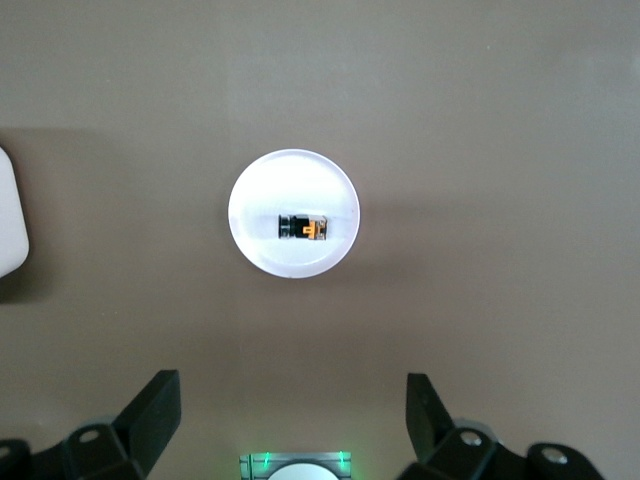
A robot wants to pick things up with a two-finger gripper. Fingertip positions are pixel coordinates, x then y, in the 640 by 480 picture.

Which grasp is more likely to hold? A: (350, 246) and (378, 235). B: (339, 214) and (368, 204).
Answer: B

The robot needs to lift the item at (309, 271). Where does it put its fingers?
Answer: [[309, 250], [318, 281]]

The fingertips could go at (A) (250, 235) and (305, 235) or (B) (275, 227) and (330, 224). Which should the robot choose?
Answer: B

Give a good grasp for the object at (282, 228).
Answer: [[302, 241], [303, 208]]

